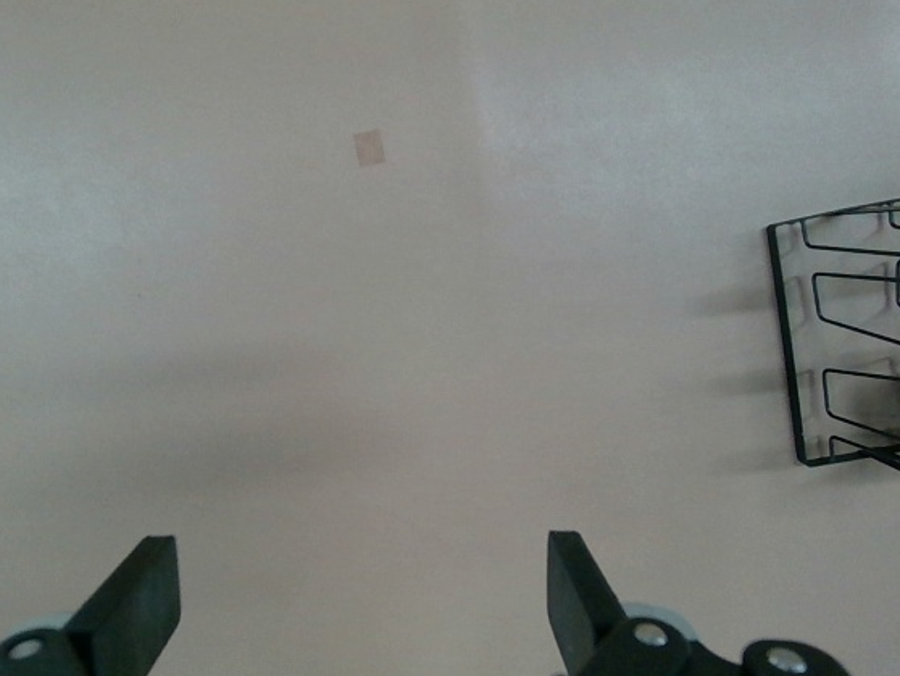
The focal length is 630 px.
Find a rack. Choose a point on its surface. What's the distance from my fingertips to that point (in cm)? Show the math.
Where the fingertips would meet: at (365, 545), depth: about 16.4 cm
Rack: at (842, 262), depth: about 55.3 cm
Ahead = object depth - fingertip depth = 55.3 - 16.4 = 38.9 cm
Right of the fingertips: about 40.1 cm
Down from the fingertips: about -10.4 cm
Total distance = sqrt(ahead^2 + right^2 + down^2) = sqrt(38.9^2 + 40.1^2 + (-10.4)^2) = 56.8 cm
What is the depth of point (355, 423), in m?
0.58
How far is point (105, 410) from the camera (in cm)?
59.0
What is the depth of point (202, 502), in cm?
59.8
